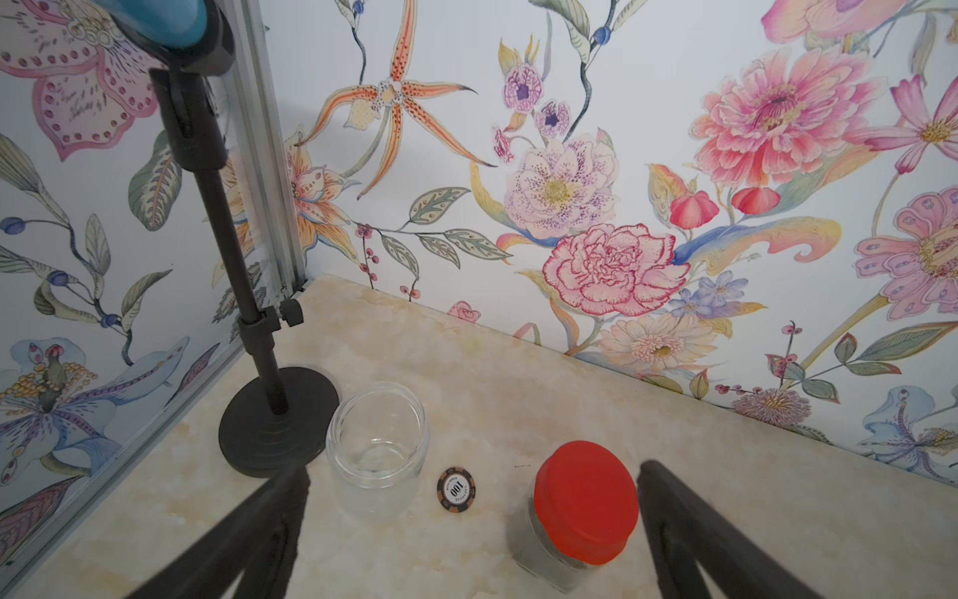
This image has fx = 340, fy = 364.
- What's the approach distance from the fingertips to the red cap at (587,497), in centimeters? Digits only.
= 8.3
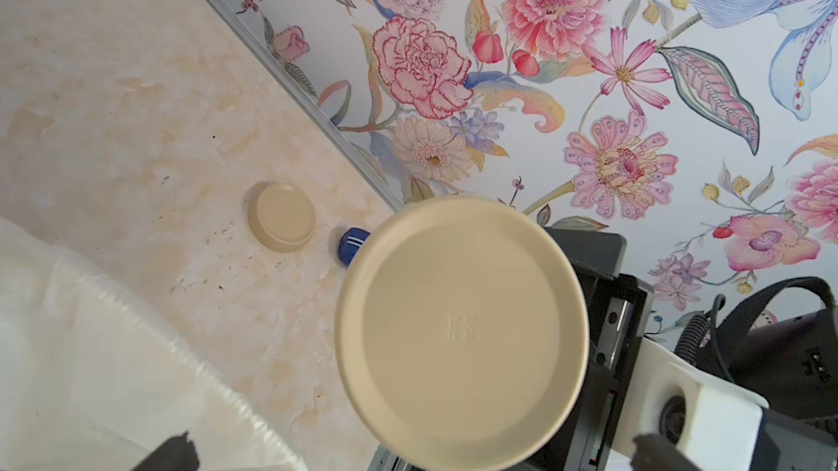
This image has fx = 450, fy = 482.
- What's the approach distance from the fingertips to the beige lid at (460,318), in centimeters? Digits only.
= 4.6
